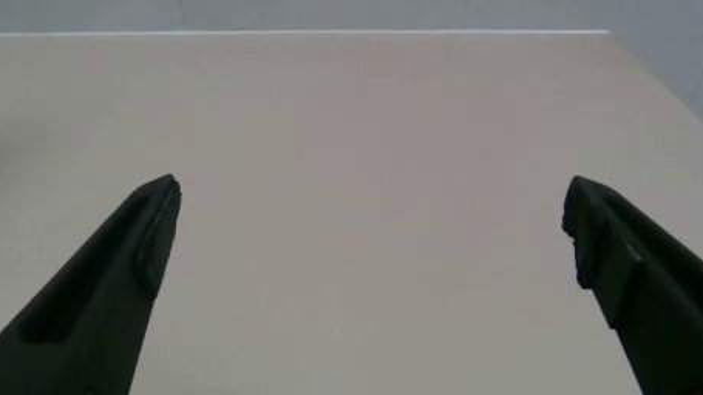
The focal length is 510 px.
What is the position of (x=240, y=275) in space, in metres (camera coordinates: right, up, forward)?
(-0.080, -0.056, 0.357)

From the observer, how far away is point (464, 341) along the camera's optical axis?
32.4 centimetres

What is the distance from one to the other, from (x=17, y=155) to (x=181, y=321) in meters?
0.266

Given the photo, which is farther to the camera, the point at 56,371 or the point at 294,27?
the point at 294,27

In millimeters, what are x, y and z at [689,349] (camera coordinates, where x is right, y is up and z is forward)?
(52, -24, 78)

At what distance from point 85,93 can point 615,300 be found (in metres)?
0.590

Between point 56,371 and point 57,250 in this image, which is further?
point 57,250

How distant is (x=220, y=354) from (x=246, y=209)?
0.137m

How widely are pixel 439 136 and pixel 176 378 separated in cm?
33.4

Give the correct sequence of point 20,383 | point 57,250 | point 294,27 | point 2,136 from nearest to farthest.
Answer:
1. point 20,383
2. point 57,250
3. point 2,136
4. point 294,27

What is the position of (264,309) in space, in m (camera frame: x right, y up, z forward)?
(-0.058, -0.076, 0.335)

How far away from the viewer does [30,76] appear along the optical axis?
1.913 feet

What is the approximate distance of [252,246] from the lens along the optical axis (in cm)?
38.0

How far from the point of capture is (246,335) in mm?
318

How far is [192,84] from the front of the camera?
0.584m

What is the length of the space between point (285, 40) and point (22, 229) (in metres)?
0.424

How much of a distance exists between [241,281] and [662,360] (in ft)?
0.979

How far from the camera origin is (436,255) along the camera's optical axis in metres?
0.383

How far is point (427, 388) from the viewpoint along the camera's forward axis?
29.7 cm

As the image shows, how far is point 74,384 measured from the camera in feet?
0.229

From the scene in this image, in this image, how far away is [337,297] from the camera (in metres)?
0.348

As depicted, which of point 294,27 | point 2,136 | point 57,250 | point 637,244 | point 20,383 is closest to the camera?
point 20,383

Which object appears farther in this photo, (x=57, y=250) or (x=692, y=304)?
(x=57, y=250)
